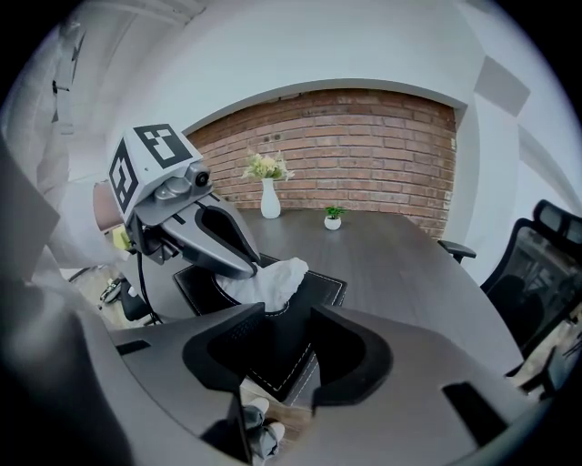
Tell me which of pixel (170,235) and pixel (366,231) is more distant from the lens.
pixel (366,231)

Say the depth of pixel (197,235). No need to be exact.
approx. 5 in

What's the distance to pixel (366,338) from the camera position? No need to be exact.
approx. 2 in

Which one is more in the foreground, pixel (389,272) or pixel (278,345)?
pixel (278,345)

What's the range from the camera to pixel (363,119)? No need to be exact.
approx. 21 in

